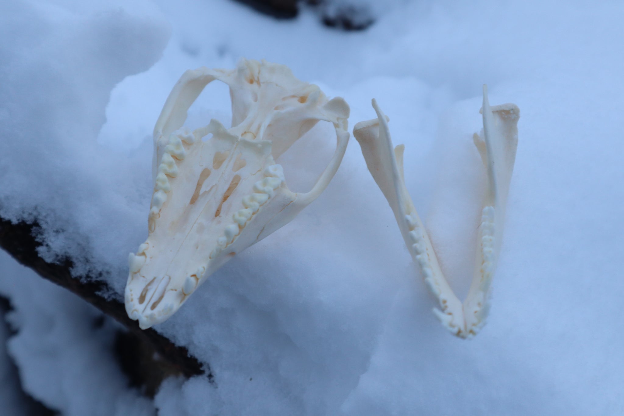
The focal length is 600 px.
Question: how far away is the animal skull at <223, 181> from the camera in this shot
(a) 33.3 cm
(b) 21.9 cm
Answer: (b)

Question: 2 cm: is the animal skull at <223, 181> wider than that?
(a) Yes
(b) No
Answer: (a)

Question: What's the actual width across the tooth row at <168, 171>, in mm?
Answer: 7 mm

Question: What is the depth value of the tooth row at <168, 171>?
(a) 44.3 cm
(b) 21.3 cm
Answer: (b)

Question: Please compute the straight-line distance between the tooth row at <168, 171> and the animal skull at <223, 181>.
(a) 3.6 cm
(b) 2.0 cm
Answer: (b)

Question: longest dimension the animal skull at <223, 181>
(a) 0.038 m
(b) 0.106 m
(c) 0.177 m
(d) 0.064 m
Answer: (b)

